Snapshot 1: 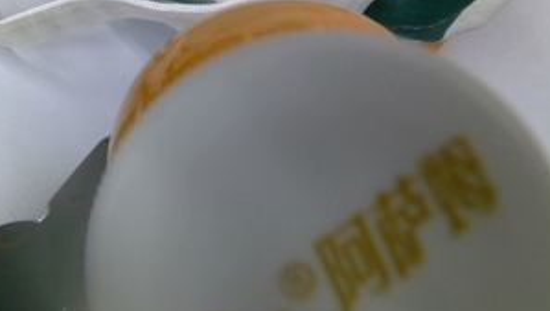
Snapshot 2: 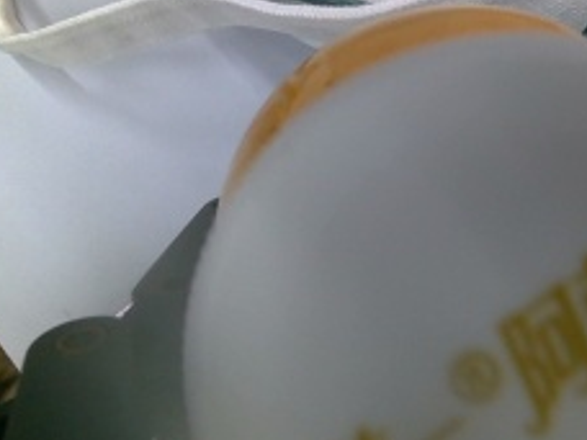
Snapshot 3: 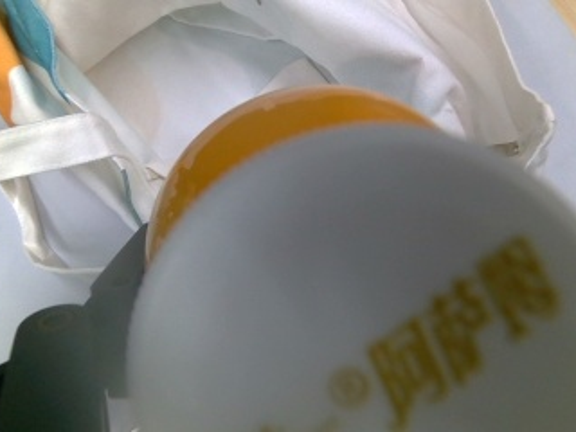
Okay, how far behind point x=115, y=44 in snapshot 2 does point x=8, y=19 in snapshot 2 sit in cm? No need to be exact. 5 cm, approximately.
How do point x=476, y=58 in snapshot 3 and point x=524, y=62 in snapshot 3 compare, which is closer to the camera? Closer: point x=476, y=58 in snapshot 3
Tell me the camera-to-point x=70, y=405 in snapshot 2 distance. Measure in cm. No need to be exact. 7 cm or so.
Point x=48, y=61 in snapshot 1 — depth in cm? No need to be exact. 24 cm, roughly.
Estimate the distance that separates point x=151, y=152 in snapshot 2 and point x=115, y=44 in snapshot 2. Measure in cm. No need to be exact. I'd say 6 cm.
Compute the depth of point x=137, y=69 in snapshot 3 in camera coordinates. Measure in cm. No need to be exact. It's roughly 28 cm from the lens.
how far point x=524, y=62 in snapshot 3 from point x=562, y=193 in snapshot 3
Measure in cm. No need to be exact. Close to 10 cm.
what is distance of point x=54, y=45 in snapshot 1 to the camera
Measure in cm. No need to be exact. 24 cm.
